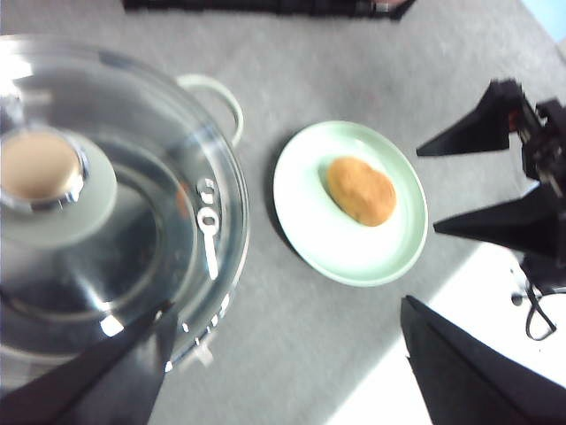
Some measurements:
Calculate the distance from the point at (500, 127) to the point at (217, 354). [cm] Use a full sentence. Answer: Between the point at (500, 127) and the point at (217, 354), the distance is 31.5 cm.
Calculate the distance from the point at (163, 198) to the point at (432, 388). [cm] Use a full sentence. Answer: Between the point at (163, 198) and the point at (432, 388), the distance is 31.2 cm.
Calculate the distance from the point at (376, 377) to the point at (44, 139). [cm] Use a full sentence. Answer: Between the point at (376, 377) and the point at (44, 139), the distance is 38.3 cm.
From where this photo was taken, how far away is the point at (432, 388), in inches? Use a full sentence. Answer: From the viewpoint of this photo, the point at (432, 388) is 4.1 in away.
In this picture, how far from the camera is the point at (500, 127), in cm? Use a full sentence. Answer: In this image, the depth of the point at (500, 127) is roughly 29.8 cm.
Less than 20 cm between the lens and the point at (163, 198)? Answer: no
